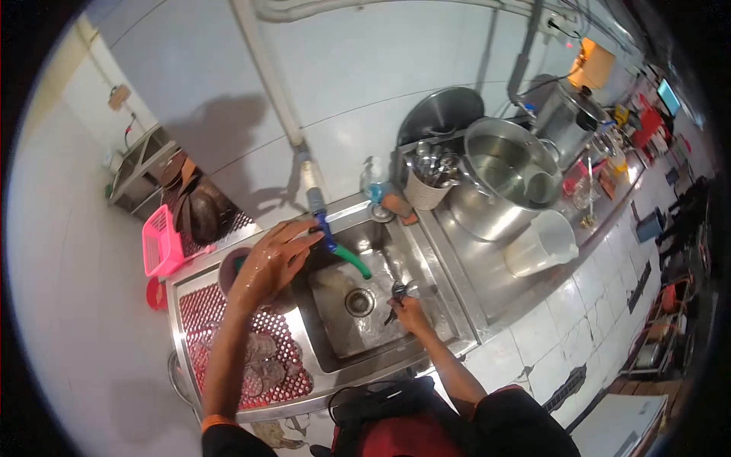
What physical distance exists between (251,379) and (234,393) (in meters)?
0.40

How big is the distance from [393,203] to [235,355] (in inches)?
24.26

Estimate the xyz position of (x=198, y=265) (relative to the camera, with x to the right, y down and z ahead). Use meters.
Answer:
(-0.641, 0.121, 0.719)

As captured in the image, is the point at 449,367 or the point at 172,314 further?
the point at 172,314

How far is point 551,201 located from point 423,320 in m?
0.51

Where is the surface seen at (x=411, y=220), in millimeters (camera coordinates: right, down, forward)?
(141, -41, 740)

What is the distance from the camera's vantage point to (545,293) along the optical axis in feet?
2.01

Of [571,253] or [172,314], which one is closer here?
[571,253]

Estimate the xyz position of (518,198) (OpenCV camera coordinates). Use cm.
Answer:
(51.8, -11.7, 67.3)

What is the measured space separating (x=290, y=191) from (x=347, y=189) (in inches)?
7.75

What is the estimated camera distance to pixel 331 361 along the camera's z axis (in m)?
0.84

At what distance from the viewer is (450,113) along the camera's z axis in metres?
0.62

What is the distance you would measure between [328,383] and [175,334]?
61.1 cm

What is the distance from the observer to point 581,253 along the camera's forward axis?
62.9 centimetres

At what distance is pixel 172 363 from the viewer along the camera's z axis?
1.18 metres

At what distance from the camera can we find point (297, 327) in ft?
2.08

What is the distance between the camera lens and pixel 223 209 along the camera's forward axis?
0.70 m

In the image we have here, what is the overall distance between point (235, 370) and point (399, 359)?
47.8cm

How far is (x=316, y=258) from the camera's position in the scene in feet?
3.32

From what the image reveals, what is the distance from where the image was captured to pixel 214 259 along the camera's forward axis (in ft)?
2.40
